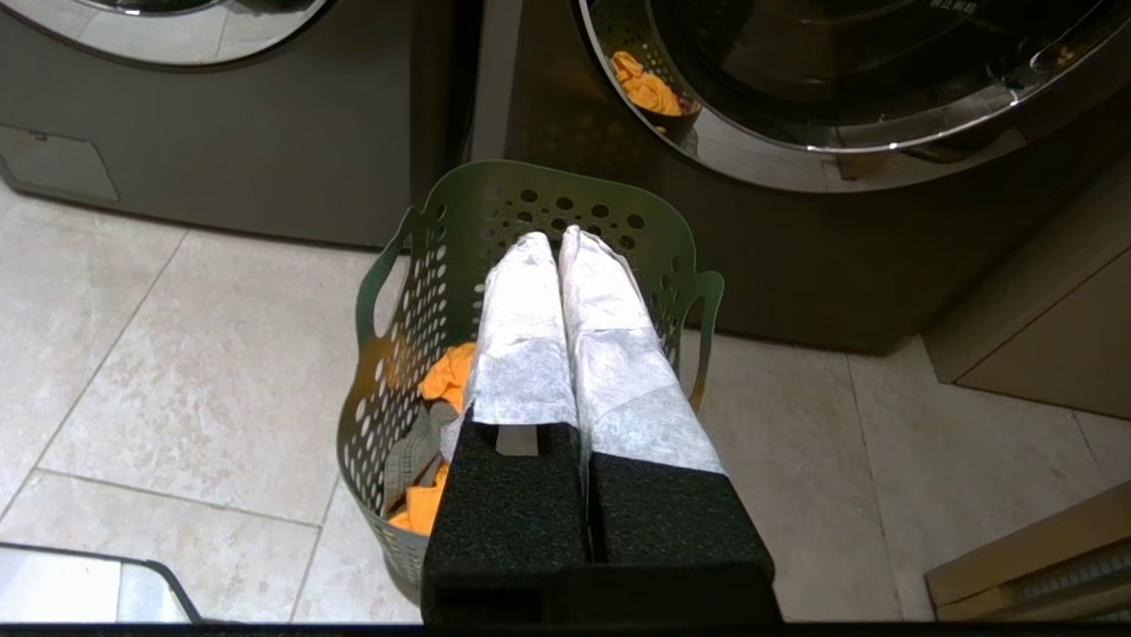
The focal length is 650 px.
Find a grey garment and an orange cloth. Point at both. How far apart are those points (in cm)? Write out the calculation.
Grey garment: at (413, 452), depth ≈ 69.4 cm
Orange cloth: at (649, 93), depth ≈ 70.1 cm
Difference in the image plane ≈ 46.2 cm
Depth difference = 70.1 - 69.4 = 0.7 cm
Straight-line distance = sqrt(difference in the image plane^2 + depth difference^2) = sqrt(46.2^2 + 0.7^2) = 46.2 cm
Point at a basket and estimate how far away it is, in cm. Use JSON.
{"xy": [497, 199], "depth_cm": 75.5}
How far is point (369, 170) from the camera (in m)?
0.899
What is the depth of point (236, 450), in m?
0.808
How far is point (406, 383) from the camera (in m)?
0.730
